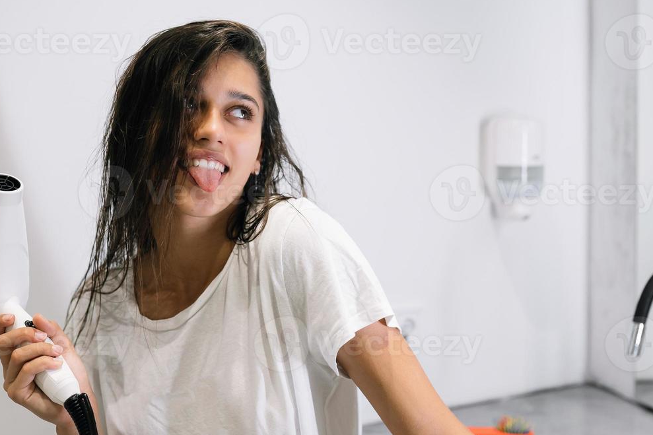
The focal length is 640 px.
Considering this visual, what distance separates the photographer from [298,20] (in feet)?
3.72

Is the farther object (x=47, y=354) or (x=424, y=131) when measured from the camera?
(x=424, y=131)

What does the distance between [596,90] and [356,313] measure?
3.01 ft

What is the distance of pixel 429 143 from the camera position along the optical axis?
4.07 ft

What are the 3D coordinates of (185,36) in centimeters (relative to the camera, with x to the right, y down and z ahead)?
(-18, -22, 79)

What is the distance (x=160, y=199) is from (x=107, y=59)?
0.33 meters

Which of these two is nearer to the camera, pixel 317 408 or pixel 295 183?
pixel 317 408

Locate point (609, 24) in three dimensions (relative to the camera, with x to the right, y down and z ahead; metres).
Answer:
(0.58, -0.40, 1.31)

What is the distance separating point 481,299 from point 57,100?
2.88ft

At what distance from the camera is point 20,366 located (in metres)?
0.74

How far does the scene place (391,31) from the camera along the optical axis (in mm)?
1196

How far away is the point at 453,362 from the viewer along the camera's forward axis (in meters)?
1.30

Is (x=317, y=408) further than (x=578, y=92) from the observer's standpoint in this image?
No

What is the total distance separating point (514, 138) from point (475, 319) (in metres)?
0.37

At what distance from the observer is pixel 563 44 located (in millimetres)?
1340

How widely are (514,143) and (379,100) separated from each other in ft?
0.91

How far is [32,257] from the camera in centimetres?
103

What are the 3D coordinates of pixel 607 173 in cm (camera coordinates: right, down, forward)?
(59, -9, 134)

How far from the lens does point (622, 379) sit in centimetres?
133

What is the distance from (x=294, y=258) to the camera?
0.76m

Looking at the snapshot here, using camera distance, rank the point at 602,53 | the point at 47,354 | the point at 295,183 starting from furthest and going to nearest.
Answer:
the point at 602,53 → the point at 295,183 → the point at 47,354

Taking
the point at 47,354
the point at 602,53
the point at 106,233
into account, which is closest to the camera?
the point at 47,354

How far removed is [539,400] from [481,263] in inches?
12.8
